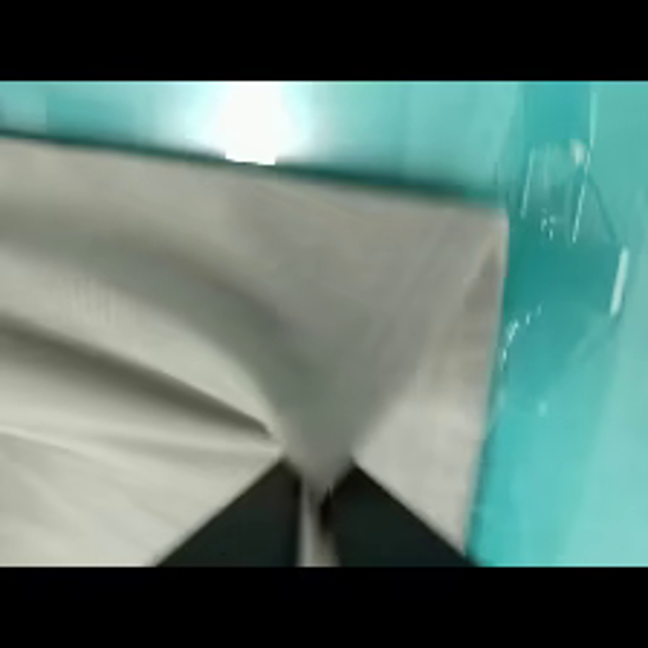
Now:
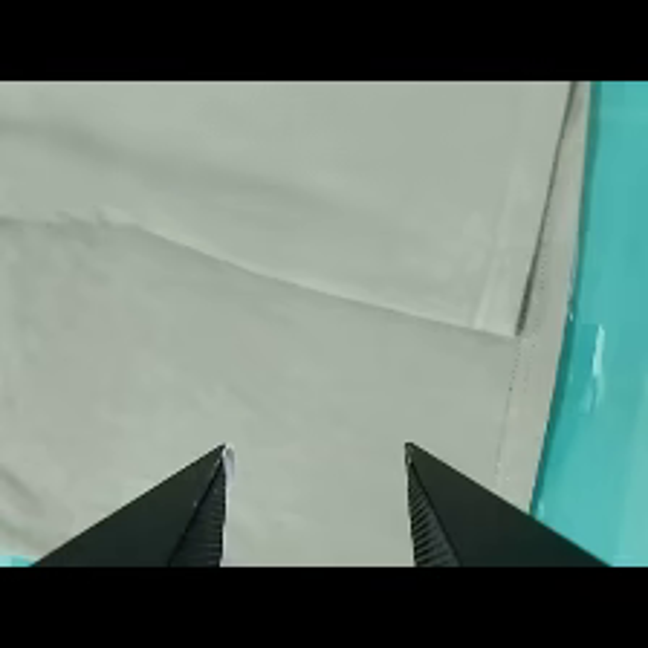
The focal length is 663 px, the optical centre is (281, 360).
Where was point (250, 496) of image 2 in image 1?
out of view
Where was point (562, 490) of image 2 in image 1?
out of view
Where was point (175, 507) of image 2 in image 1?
on the gripper
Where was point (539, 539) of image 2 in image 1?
on the gripper
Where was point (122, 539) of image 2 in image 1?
on the gripper
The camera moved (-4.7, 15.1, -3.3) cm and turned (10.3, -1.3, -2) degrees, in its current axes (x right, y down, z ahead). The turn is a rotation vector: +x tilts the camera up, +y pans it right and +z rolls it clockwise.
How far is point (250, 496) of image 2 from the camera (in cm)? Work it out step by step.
Match in image 1: out of view, so can't triangulate
Depth by eye ~ 37.2 cm
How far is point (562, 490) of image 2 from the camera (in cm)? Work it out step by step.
Match in image 1: out of view, so can't triangulate
Depth by eye ~ 32.0 cm
